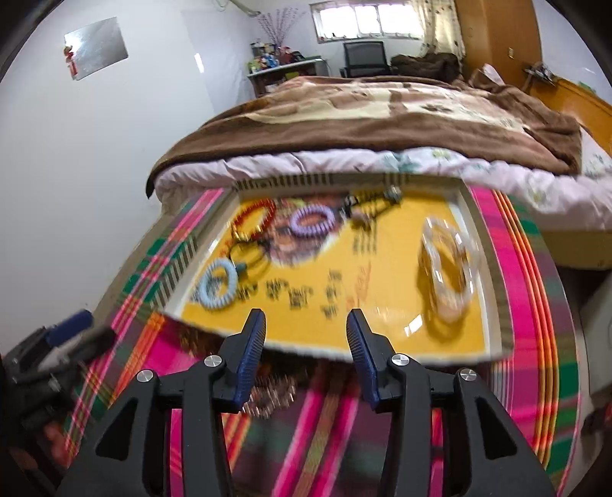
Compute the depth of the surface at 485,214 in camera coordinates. 235 mm
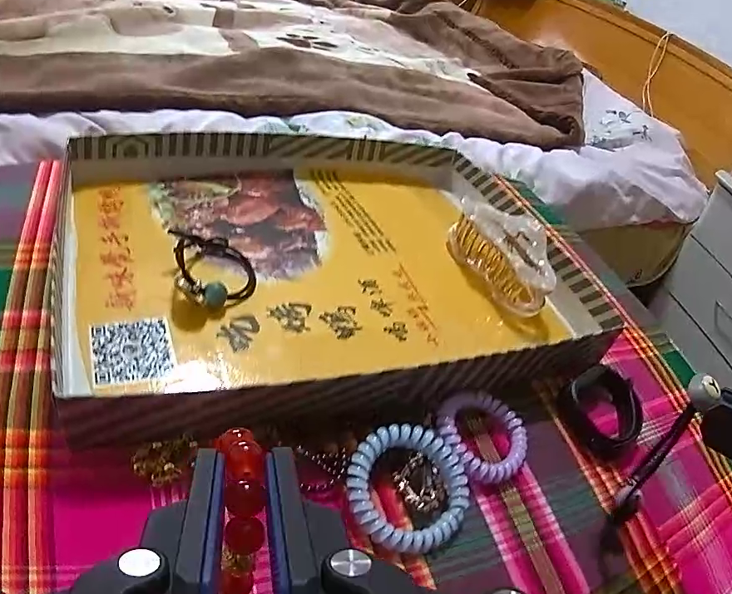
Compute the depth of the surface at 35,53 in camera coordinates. 601 mm
